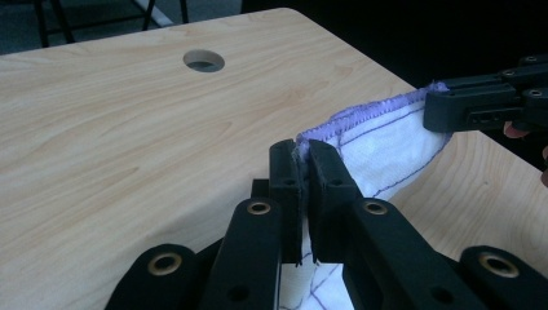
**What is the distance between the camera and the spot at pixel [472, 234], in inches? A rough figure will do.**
10 in

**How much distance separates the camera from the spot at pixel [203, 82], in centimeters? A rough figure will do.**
32 cm

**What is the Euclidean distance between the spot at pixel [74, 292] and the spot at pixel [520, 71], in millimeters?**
284 mm

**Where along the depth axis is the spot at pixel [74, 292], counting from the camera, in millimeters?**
164 mm

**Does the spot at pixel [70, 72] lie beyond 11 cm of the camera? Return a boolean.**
true

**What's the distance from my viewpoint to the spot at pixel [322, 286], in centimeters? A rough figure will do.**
17 cm

